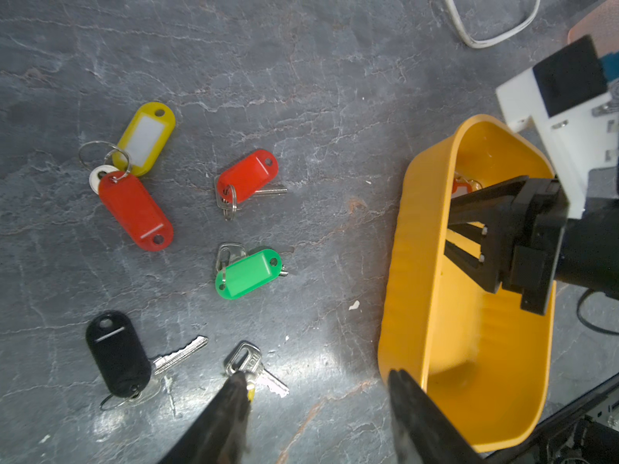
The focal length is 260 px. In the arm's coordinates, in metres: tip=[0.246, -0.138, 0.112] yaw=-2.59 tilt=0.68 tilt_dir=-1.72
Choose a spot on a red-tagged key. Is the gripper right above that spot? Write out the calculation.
Red-tagged key: pixel (129, 202)
Where the gripper would land: (252, 313)
Error right in the image ≈ -0.074 m
Error up in the image ≈ 0.071 m
Image right, in the arm's axes = (cos(yaw), sin(yaw)) = (cos(-2.59), sin(-2.59)) = (-0.852, -0.524)
Image up, in the arm's axes = (-sin(yaw), cos(yaw)) = (0.524, -0.852)
Move = error right · image right + error up · image up = -0.074 · (-0.852, -0.524) + 0.071 · (0.524, -0.852) = (0.100, -0.022) m
Target = tip + move = (0.246, -0.138) + (0.100, -0.022) = (0.346, -0.160) m
Distance to move = √(0.100² + (-0.022)²) = 0.102 m
Lined up (within 0.02 m)? 0.102 ≥ 0.02, so no
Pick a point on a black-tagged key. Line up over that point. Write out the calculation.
Black-tagged key: pixel (113, 342)
Where the gripper would land: (252, 313)
Error right in the image ≈ -0.081 m
Error up in the image ≈ -0.006 m
Image right, in the arm's axes = (cos(yaw), sin(yaw)) = (cos(-2.59), sin(-2.59)) = (-0.852, -0.524)
Image up, in the arm's axes = (-sin(yaw), cos(yaw)) = (0.524, -0.852)
Move = error right · image right + error up · image up = -0.081 · (-0.852, -0.524) + (-0.006) · (0.524, -0.852) = (0.066, 0.048) m
Target = tip + move = (0.246, -0.138) + (0.066, 0.048) = (0.312, -0.090) m
Distance to move = √(0.066² + 0.048²) = 0.082 m
Lined up before the move (within 0.02 m)? 0.082 ≥ 0.02, so no
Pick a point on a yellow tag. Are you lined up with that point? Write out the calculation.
Yellow tag: pixel (149, 129)
Where the gripper would land: (252, 313)
Error right in the image ≈ -0.064 m
Error up in the image ≈ 0.113 m
Image right, in the arm's axes = (cos(yaw), sin(yaw)) = (cos(-2.59), sin(-2.59)) = (-0.852, -0.524)
Image up, in the arm's axes = (-sin(yaw), cos(yaw)) = (0.524, -0.852)
Move = error right · image right + error up · image up = -0.064 · (-0.852, -0.524) + 0.113 · (0.524, -0.852) = (0.114, -0.063) m
Target = tip + move = (0.246, -0.138) + (0.114, -0.063) = (0.360, -0.201) m
Distance to move = √(0.114² + (-0.063)²) = 0.130 m
Lined up (within 0.02 m)? 0.130 ≥ 0.02, so no
